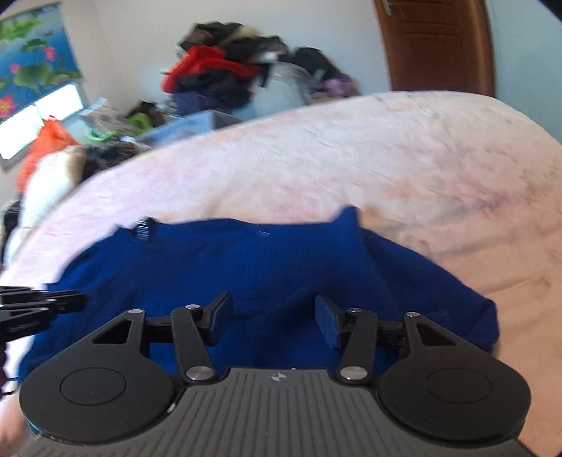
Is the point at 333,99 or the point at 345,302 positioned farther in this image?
the point at 333,99

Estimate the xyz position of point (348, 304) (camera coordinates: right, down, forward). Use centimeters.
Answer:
(3.7, 3.8, 13.3)

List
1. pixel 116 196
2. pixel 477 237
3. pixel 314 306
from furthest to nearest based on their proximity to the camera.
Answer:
pixel 116 196 > pixel 477 237 > pixel 314 306

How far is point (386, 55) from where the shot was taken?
1598 millimetres

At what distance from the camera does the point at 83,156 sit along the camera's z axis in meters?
0.769

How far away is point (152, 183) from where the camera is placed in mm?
465

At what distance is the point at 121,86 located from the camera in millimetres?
2211

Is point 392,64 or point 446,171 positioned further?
point 392,64

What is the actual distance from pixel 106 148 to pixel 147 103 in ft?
6.908

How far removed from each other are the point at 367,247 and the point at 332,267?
1.73 inches

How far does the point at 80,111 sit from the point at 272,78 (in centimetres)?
196.6

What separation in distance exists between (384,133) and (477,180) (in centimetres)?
17.1

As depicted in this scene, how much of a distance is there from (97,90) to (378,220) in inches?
120.33

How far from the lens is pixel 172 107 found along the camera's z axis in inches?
60.86

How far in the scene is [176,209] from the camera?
0.345 metres

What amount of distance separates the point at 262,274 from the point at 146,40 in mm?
2908

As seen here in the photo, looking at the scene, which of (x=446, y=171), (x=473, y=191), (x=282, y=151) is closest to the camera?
(x=473, y=191)

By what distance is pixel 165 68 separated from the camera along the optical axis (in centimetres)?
205.1

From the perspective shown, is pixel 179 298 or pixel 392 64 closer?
pixel 179 298

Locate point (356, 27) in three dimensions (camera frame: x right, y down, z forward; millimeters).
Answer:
(621, -1648, 1531)

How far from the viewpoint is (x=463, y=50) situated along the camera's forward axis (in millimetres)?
1329

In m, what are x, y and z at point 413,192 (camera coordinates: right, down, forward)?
(0.133, -0.041, 0.230)

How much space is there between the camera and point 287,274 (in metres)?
0.168
